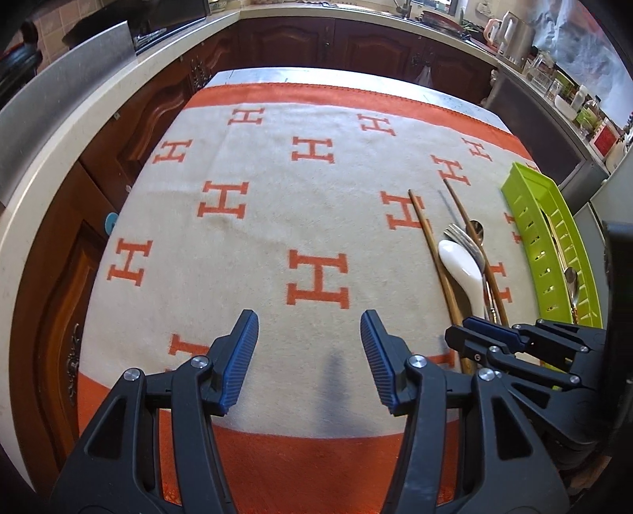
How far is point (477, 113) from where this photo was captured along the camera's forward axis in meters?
0.38

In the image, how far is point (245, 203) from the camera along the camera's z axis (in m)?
0.21

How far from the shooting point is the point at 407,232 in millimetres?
208

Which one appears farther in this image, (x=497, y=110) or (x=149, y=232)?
(x=497, y=110)

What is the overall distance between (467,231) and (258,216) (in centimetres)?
20.1

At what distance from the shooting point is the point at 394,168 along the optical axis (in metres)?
0.25

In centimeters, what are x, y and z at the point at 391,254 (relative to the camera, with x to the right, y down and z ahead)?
(6.8, 0.5, 19.7)

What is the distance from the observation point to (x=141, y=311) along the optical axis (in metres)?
0.16

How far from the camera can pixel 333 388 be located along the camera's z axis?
14.5 cm

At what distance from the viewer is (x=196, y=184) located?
223 mm

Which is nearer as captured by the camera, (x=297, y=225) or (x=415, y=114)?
(x=297, y=225)

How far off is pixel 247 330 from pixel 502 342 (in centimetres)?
15.7

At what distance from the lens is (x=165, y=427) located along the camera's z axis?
118mm

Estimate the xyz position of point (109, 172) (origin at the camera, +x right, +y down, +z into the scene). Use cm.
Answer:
(-28.9, -10.9, 24.8)

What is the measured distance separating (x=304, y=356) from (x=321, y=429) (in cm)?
5.5

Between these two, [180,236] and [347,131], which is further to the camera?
[347,131]

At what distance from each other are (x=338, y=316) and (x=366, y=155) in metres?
0.18
